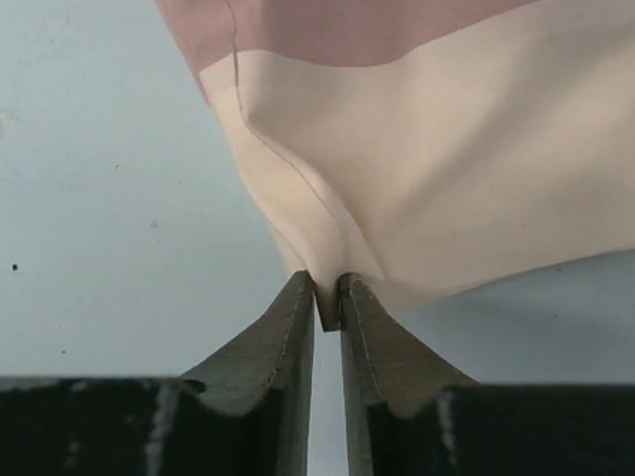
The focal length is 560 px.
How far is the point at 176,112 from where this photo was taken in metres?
0.19

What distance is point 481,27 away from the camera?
15.0 centimetres

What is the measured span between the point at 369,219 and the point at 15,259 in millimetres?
137

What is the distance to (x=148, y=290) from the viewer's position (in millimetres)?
199

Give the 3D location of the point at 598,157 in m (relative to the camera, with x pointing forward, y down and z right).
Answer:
(0.152, -0.022, 0.078)

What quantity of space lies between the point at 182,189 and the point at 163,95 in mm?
33

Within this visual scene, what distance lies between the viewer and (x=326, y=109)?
16.1 cm

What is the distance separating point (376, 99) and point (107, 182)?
10.1 centimetres

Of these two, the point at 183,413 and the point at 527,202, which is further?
the point at 527,202

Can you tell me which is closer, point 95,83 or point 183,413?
point 183,413

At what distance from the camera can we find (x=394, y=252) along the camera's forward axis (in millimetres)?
166

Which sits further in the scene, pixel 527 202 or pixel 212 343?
pixel 212 343

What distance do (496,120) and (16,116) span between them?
0.17 m

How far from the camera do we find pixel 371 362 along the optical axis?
87mm

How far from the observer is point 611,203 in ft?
0.51

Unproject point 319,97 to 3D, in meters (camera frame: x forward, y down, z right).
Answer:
(0.161, -0.040, 0.001)

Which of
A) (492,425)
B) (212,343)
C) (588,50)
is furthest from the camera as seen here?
(212,343)

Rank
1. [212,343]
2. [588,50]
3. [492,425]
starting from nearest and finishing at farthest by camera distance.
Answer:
[492,425] → [588,50] → [212,343]

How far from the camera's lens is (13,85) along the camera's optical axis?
0.668 ft

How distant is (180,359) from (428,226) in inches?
3.90

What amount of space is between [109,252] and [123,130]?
4.3cm

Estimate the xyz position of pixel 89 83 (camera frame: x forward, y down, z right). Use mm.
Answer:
(197, -55, -81)

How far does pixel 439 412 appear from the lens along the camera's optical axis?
1.55 inches
